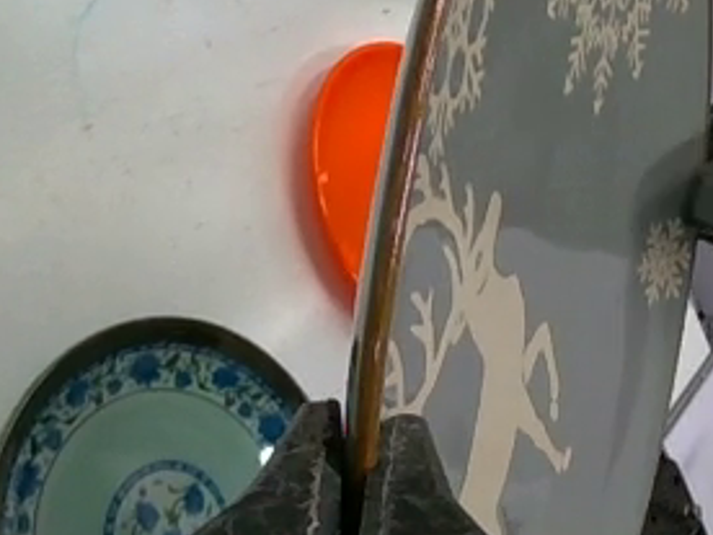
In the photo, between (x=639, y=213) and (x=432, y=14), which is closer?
(x=432, y=14)

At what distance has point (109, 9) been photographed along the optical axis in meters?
0.403

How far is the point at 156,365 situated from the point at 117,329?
0.025 metres

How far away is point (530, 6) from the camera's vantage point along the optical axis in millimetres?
182

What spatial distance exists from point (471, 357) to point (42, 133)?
0.236 metres

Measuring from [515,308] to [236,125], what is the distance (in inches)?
10.11

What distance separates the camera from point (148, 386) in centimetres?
36.9

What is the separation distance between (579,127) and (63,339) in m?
0.209

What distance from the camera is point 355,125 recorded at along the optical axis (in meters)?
0.484

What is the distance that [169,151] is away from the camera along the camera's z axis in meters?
0.408

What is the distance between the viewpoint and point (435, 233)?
6.23 inches

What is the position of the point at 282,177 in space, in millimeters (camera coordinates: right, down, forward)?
(-32, -39, 449)

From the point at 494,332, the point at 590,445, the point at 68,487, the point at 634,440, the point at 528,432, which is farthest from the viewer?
the point at 68,487

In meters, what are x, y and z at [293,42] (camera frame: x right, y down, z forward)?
(-0.029, -0.102, 0.473)

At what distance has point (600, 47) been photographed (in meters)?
0.221

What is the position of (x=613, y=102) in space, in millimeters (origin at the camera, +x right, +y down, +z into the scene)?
(59, -38, 234)

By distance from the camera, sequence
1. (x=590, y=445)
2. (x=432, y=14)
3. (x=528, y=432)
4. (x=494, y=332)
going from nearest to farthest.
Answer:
(x=432, y=14)
(x=494, y=332)
(x=528, y=432)
(x=590, y=445)

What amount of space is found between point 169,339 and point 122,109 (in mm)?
92

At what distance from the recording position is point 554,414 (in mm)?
233

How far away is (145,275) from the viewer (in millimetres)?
385

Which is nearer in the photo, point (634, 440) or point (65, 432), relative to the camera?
point (634, 440)

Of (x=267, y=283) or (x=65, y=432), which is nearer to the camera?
(x=65, y=432)

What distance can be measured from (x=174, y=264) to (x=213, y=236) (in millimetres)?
24
